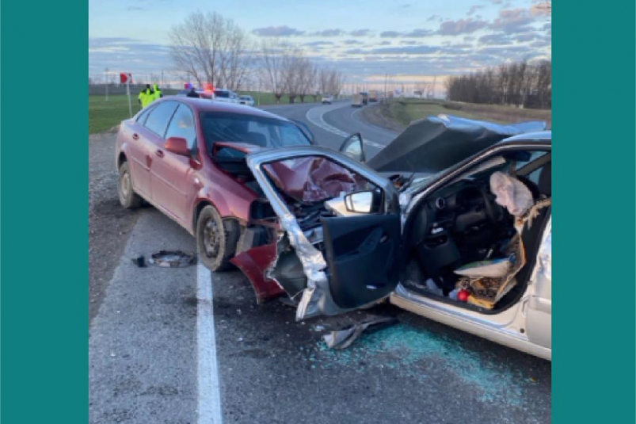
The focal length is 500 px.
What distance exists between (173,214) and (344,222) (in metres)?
2.95

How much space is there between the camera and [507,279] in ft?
10.9

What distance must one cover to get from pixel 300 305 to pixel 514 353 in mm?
1637

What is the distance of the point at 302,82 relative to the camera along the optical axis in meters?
56.8

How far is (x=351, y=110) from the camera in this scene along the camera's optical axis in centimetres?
5766

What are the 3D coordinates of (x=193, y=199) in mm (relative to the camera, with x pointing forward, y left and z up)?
(5234, 1306, 133)

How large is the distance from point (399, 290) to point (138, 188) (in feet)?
14.1

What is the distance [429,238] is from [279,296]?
1388 mm

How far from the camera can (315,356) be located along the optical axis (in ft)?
11.7

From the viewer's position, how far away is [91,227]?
6664mm

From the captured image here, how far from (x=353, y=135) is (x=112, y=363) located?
11.2ft

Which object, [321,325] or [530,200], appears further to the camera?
[321,325]

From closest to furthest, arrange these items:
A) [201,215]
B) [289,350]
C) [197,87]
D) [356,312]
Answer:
1. [289,350]
2. [356,312]
3. [201,215]
4. [197,87]

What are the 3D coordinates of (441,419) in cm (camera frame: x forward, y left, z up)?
(288, -71, -120)

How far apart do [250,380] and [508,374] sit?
176cm

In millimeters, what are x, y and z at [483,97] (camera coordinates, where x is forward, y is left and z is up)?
(29875, -9925, 6838)

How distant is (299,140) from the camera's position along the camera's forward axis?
6.31m

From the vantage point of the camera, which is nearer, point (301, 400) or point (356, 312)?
point (301, 400)

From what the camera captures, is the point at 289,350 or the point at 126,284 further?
the point at 126,284

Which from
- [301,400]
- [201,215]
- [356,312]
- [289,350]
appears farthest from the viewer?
[201,215]

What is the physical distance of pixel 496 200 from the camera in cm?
364

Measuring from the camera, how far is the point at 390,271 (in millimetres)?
3740

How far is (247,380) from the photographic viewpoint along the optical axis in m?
3.21
